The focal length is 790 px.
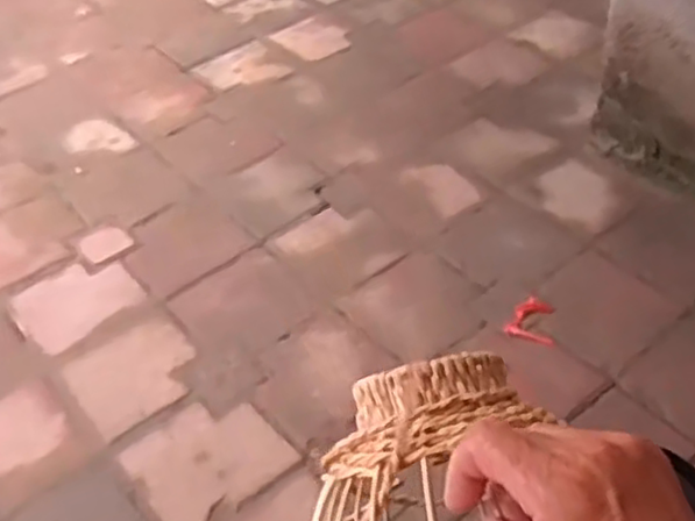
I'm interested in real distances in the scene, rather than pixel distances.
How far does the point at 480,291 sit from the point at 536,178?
0.294m

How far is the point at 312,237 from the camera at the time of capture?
141.3 cm

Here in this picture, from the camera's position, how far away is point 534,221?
4.594ft

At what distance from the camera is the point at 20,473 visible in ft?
3.618

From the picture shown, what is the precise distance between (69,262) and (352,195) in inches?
20.39

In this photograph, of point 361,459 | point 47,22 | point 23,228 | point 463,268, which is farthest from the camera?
point 47,22

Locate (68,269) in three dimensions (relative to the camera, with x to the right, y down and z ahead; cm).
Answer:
(-48.7, 1.6, 142.0)

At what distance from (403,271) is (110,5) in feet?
4.360

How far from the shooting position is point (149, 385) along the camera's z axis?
120.3 centimetres

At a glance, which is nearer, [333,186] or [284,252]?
[284,252]

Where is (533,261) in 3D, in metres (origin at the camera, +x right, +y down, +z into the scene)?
(0.320, 0.001, 1.334)

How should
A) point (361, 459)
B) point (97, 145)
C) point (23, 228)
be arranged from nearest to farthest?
point (361, 459) < point (23, 228) < point (97, 145)

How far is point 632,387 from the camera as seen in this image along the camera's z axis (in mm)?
1126

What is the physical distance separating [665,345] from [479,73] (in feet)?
2.685

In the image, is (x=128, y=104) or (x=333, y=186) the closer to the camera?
(x=333, y=186)

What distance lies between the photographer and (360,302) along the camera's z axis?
128.1cm

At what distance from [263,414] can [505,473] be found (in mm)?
857

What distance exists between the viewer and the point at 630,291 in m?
1.284

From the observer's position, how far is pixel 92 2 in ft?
7.200

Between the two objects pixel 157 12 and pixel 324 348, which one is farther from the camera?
pixel 157 12

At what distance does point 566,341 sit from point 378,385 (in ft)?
2.813

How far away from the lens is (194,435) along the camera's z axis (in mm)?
1122

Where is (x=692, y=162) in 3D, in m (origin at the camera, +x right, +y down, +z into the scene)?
(0.619, -0.176, 1.383)
